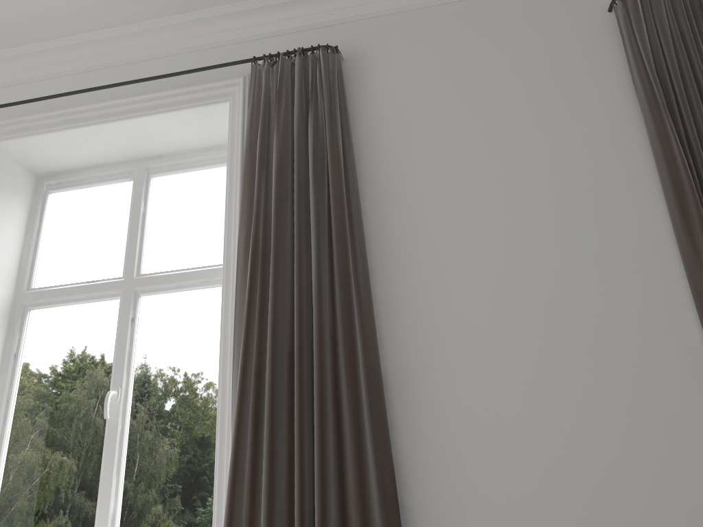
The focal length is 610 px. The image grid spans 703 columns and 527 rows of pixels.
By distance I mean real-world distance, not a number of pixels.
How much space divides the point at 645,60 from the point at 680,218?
0.60 metres

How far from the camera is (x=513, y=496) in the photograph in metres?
1.74

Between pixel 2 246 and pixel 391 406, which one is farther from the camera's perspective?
pixel 2 246

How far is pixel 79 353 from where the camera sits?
2607 millimetres

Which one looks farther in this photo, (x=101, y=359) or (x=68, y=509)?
(x=101, y=359)

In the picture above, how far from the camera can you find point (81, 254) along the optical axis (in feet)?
9.22

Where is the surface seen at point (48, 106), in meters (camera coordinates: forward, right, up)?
(2.73, -1.36, 0.71)

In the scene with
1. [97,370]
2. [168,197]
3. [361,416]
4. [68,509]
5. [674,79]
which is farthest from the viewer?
[168,197]

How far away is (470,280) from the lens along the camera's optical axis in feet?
6.63

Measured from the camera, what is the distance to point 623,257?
6.40ft

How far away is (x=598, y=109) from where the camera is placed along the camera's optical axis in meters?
2.18

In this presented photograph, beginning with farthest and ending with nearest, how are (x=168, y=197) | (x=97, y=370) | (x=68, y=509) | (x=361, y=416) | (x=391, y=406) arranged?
(x=168, y=197) > (x=97, y=370) > (x=68, y=509) > (x=391, y=406) > (x=361, y=416)

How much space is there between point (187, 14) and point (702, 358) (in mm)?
2380

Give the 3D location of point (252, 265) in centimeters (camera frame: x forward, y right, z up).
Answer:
(204, -33, -1)

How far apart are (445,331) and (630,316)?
567 mm

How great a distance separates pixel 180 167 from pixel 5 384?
1210mm

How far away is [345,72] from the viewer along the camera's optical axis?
247cm

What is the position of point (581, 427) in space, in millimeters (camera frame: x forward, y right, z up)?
(1777, 670, -480)

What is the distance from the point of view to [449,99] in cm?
232

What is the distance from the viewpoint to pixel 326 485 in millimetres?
1683

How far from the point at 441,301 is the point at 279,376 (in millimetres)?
581

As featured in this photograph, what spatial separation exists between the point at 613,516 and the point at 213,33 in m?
2.38

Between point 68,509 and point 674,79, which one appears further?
point 68,509
